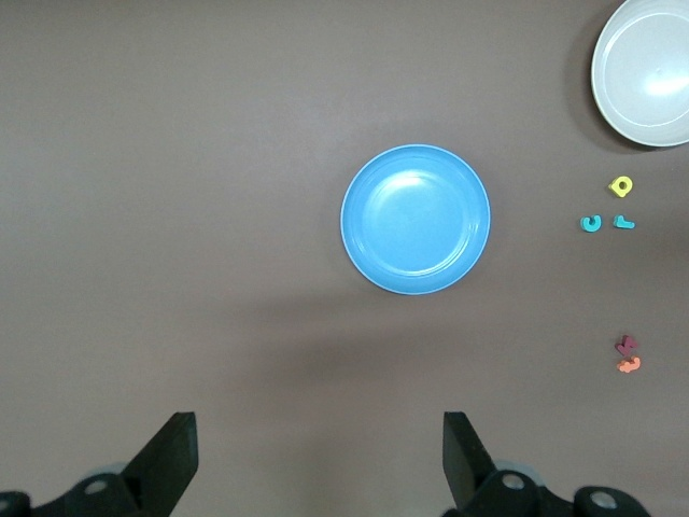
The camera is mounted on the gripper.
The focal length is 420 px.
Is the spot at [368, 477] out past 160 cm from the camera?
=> No
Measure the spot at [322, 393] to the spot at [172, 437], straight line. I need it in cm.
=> About 49.8 cm
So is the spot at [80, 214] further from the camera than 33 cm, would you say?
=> Yes
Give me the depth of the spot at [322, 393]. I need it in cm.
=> About 60.9 cm
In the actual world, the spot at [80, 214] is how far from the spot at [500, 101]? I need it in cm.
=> About 58.8 cm
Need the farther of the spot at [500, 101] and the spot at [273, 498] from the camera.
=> The spot at [273, 498]
